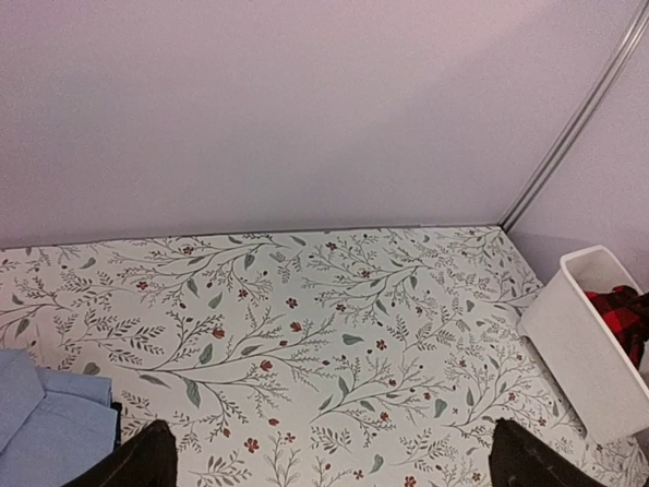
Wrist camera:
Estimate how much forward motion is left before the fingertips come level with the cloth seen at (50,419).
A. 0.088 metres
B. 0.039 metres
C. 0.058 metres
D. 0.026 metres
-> A.
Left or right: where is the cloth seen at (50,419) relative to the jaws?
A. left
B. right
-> A.
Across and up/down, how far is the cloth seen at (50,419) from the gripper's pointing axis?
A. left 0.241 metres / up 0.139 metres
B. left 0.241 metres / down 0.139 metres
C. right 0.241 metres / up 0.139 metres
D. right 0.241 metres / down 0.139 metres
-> B.
